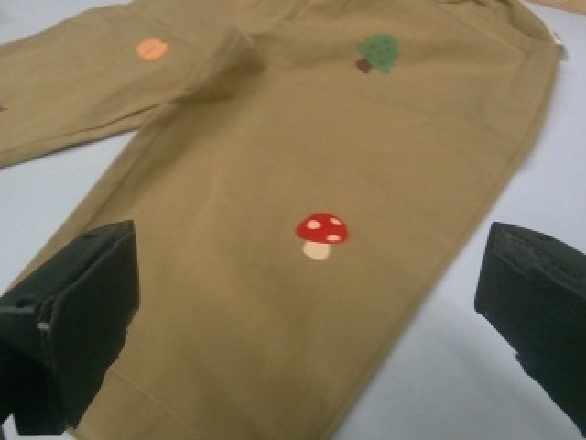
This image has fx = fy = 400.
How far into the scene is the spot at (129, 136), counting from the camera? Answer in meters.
0.245 m

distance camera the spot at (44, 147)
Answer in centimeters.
23.7 cm

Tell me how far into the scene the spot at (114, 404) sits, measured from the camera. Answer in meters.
0.144 m

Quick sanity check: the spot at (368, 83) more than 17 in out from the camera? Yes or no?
No

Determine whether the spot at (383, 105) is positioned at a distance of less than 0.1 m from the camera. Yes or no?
No

